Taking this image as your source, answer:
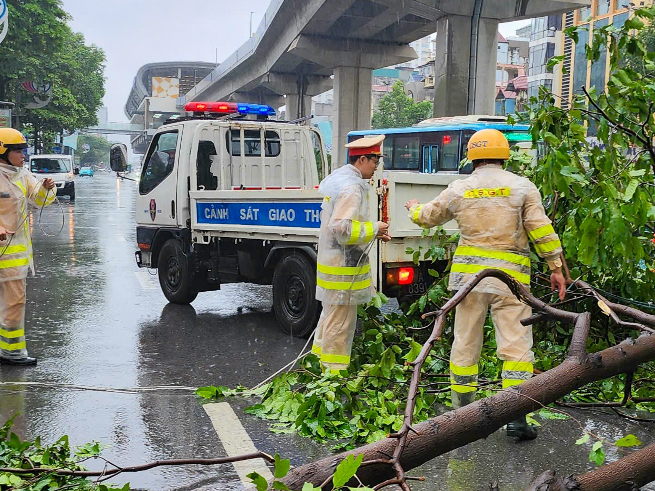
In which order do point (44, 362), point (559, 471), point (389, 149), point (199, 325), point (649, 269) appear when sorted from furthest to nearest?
point (389, 149) > point (199, 325) > point (44, 362) > point (649, 269) > point (559, 471)

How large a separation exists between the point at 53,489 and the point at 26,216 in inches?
149

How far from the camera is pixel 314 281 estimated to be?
7.45 m

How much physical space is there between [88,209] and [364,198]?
24417 mm

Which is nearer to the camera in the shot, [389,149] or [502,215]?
[502,215]

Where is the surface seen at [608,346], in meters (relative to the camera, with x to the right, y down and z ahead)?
(2.04, 0.73, 5.71)

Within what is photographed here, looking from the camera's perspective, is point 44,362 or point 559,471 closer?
point 559,471

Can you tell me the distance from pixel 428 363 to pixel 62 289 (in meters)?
6.36

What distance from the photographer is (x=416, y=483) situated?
413 centimetres

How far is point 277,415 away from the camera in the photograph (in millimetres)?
5327

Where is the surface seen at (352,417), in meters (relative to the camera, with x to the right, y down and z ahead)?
(0.16, 1.10, 5.12)

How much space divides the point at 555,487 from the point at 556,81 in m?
68.2

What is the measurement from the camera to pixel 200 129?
9.36 m

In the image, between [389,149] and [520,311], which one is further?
[389,149]

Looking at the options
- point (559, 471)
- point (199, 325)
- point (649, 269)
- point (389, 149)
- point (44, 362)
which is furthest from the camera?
point (389, 149)

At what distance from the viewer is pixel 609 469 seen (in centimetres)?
296

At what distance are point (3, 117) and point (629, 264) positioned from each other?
39.5 metres

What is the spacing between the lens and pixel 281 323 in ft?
26.0

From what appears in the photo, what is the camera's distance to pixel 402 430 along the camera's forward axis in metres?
2.82

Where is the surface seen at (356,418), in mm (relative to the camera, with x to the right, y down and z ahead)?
(177, 1065, 4920)

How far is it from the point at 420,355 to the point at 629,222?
1737 millimetres

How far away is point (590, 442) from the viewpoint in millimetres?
4828

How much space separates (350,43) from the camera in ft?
111
